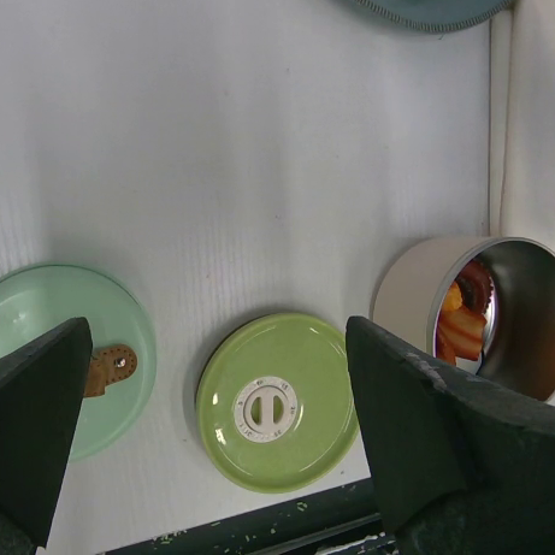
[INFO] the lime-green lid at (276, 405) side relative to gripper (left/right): Right.
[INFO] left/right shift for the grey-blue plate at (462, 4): Right: 16 centimeters.
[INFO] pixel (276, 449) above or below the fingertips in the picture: Below.
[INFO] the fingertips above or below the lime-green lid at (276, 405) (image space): Above.
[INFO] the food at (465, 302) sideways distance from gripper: Right: 17 centimeters.
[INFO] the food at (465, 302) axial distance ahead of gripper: 11 centimeters.
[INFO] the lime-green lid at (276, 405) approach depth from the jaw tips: 4 centimeters.
